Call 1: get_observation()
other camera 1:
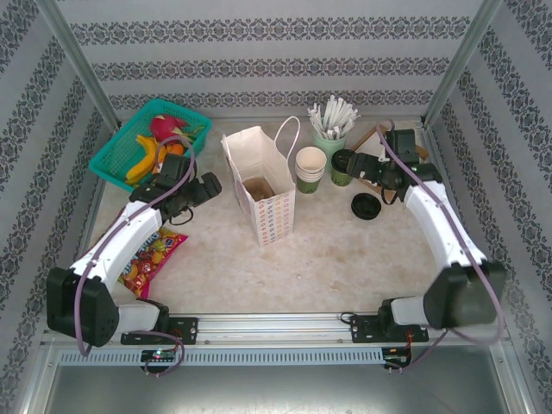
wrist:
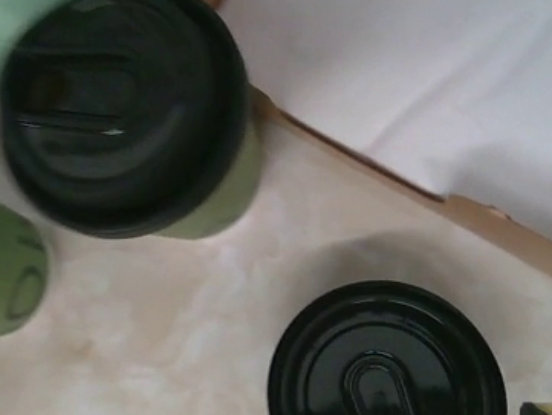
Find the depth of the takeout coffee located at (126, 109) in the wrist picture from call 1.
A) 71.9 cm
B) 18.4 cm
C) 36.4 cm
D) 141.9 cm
B

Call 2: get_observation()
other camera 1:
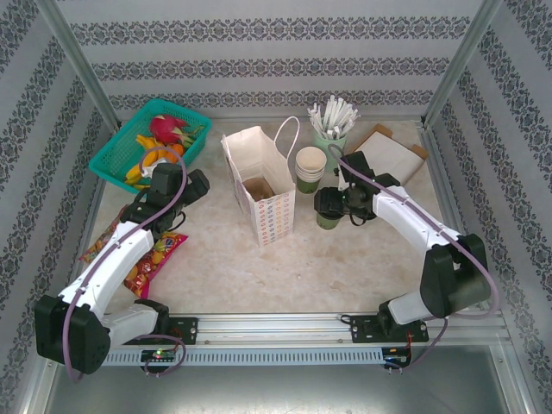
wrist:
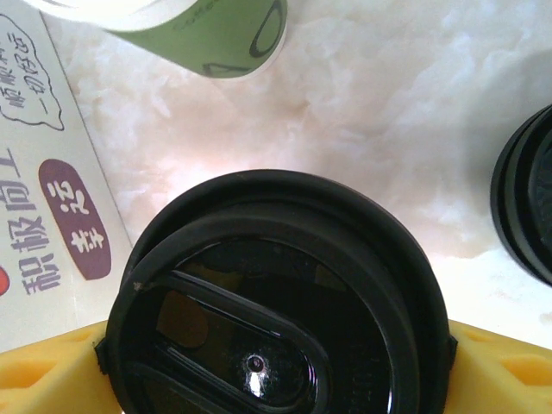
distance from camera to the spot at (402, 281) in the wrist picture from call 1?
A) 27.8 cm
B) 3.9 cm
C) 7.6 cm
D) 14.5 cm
A

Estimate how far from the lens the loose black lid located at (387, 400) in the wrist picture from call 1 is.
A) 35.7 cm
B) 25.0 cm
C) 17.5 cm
B

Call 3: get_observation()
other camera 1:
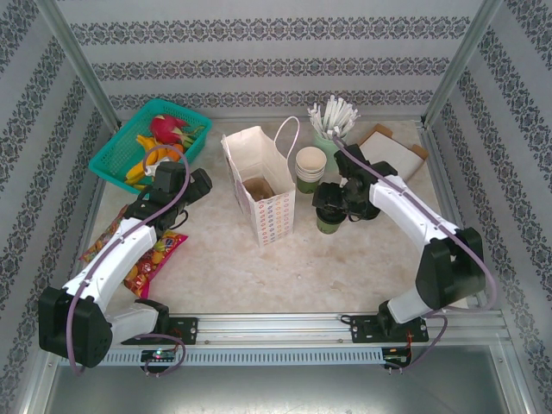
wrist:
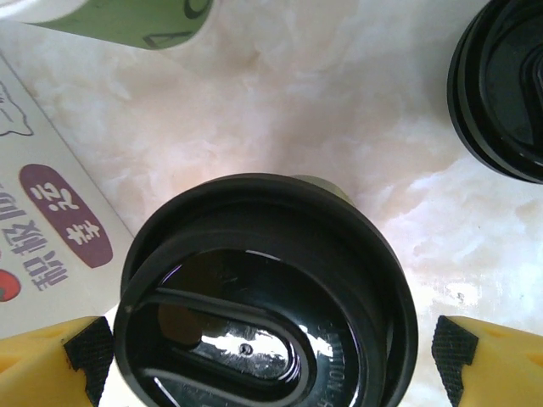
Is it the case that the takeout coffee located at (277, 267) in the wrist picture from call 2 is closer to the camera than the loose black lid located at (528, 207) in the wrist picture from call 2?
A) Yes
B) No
A

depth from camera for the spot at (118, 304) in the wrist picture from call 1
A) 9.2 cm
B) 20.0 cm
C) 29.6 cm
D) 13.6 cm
C

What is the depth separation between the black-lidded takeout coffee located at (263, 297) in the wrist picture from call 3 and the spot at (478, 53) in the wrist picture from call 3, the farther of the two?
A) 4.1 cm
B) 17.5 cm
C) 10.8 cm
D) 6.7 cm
A

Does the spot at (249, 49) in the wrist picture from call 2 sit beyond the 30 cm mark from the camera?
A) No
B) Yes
A

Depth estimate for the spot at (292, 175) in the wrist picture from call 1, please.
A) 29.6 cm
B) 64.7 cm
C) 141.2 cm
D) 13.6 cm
A

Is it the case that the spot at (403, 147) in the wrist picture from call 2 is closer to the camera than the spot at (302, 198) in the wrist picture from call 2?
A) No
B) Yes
A

